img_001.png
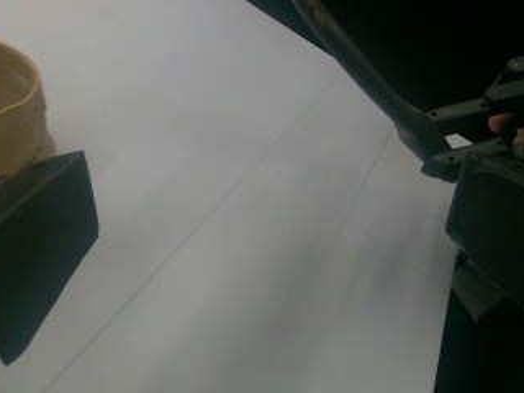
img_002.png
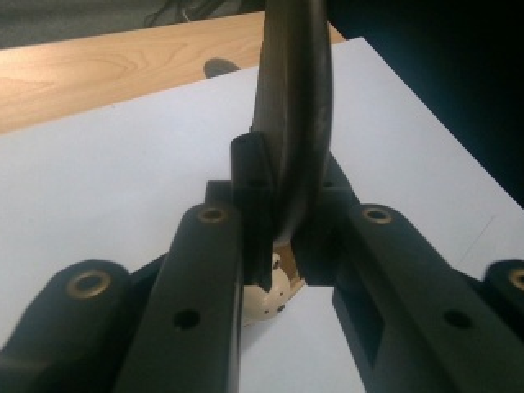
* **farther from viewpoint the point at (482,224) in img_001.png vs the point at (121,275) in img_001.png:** the point at (121,275) in img_001.png
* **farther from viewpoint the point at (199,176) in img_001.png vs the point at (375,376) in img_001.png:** the point at (199,176) in img_001.png
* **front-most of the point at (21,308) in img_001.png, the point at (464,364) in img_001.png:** the point at (21,308) in img_001.png
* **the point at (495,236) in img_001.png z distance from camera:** 78 millimetres
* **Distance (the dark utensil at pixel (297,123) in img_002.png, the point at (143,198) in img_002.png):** 217 millimetres
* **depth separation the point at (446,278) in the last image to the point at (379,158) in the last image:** 344 millimetres
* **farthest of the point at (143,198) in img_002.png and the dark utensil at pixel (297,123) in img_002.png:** the point at (143,198) in img_002.png
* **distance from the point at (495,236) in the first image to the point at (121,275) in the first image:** 205 millimetres
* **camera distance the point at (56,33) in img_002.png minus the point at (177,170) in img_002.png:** 818 millimetres
